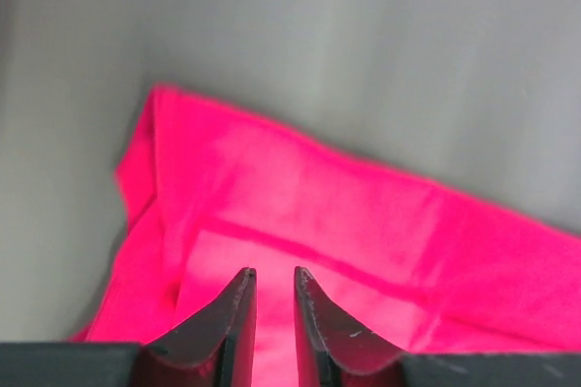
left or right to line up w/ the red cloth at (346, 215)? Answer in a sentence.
Relative to my fingers, the red cloth at (346, 215) is on my right.
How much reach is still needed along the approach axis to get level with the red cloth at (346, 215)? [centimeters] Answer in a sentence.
Measured along the approach axis, the fingertips are short of the red cloth at (346, 215) by 9.1cm.
